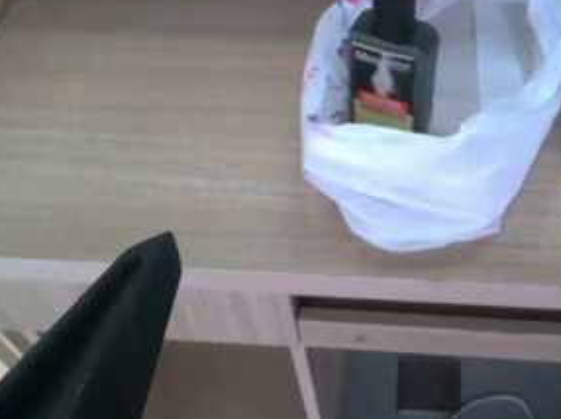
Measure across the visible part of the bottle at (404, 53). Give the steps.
Real size: about 6.5 cm
Opposite edges: (350, 49), (436, 56)
Size in the image = sqrt((436 - 350)^2 + (56 - 49)^2) = 86 px
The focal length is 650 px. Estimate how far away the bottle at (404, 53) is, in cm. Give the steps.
Depth = focal length * real size / size in the image = 650 * 6.5 / 86 = 49.1 cm
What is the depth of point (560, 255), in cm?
49.1
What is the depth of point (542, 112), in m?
0.498
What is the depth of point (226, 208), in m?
0.511
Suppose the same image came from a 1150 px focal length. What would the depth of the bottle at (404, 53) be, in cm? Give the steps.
Depth = focal length * real size / size in the image = 1150 * 6.5 / 86 = 86.9 cm
